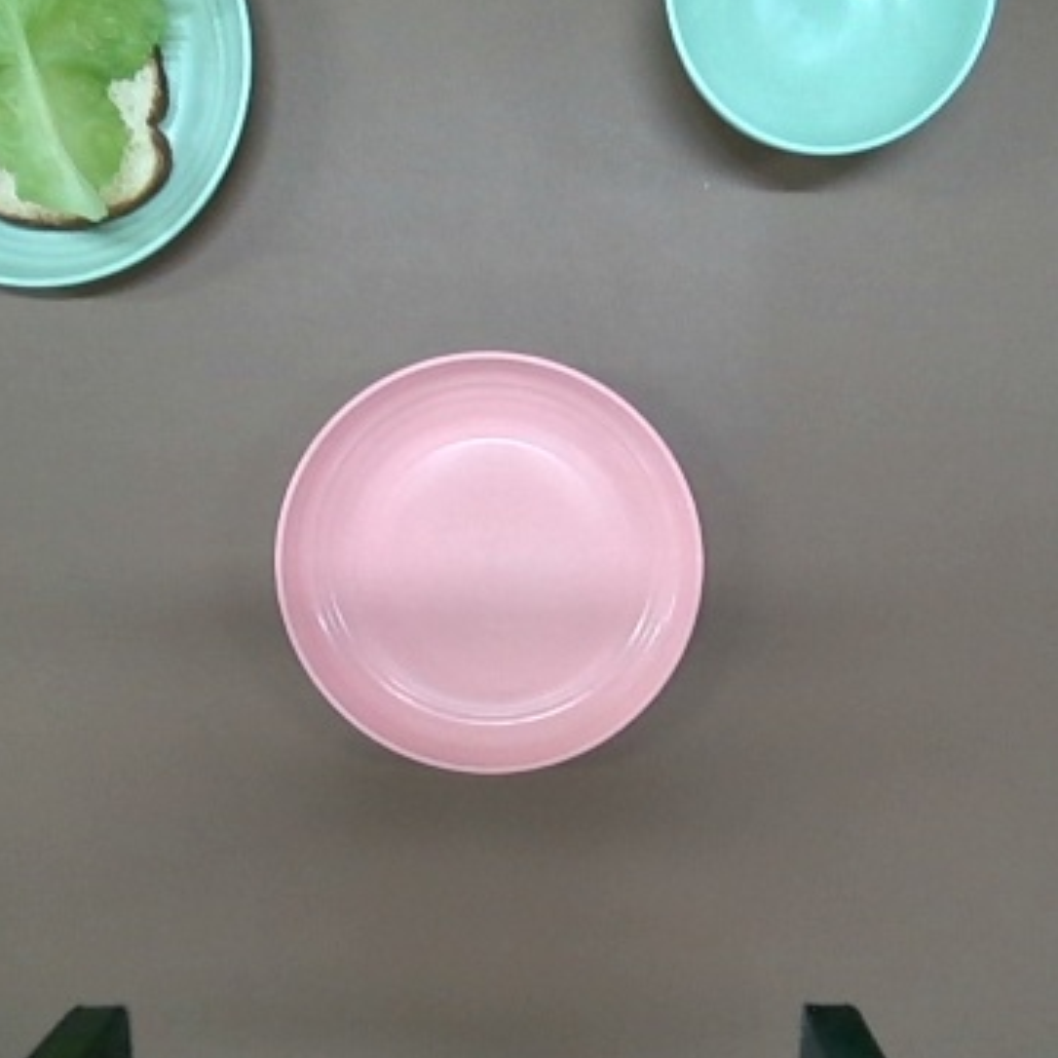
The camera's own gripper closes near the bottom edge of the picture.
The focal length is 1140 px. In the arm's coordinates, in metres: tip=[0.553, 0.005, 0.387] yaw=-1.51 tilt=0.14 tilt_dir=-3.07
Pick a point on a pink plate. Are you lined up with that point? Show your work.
Pink plate: at (489, 530)
Spot straight below the gripper: (517, 549)
Offset right in the image ≈ -0.013 m
Offset up in the image ≈ 0.009 m
Image right, in the arm's axes = (cos(yaw), sin(yaw)) = (cos(-1.51), sin(-1.51)) = (0.061, -0.998)
Image up, in the arm's axes = (-sin(yaw), cos(yaw)) = (0.998, 0.061)
Move = offset right × image right + offset up × image up = -0.013 × (0.061, -0.998) + 0.009 × (0.998, 0.061) = (0.008, 0.014) m
Goal = tip + move = (0.553, 0.005) + (0.008, 0.014) = (0.561, 0.019) m
Distance to move = √(0.008² + 0.014²) = 0.016 m
Lined up (within 0.02 m)? 0.016 < 0.02, so yes
